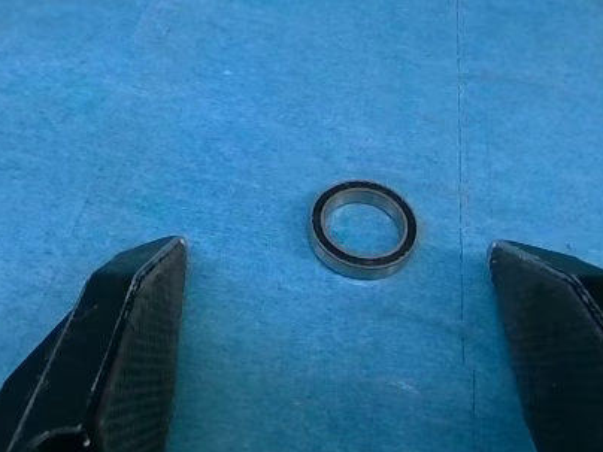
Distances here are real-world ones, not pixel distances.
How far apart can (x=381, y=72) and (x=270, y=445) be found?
92 mm

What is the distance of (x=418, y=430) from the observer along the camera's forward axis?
9.4 centimetres

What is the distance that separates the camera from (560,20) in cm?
16.5

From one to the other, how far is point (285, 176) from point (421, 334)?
42 millimetres

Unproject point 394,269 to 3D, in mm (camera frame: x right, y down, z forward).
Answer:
(17, 8, 109)

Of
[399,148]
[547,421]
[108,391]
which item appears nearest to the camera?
[108,391]

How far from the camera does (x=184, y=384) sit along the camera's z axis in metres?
0.09

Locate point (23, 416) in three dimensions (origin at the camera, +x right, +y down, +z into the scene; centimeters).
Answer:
(-2.9, 2.0, 6.1)

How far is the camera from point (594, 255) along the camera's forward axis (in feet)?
0.38

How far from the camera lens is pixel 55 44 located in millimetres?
139

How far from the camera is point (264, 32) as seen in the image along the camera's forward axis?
14.9cm

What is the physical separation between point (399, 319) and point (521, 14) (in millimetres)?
106

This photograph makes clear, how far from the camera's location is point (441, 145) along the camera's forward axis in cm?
13.0

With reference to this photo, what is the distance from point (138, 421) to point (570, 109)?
0.396ft

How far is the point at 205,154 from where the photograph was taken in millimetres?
123

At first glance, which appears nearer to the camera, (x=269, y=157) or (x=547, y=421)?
(x=547, y=421)

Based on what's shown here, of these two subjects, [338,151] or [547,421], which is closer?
[547,421]

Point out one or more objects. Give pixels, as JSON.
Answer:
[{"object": "small ring", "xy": [363, 228]}]
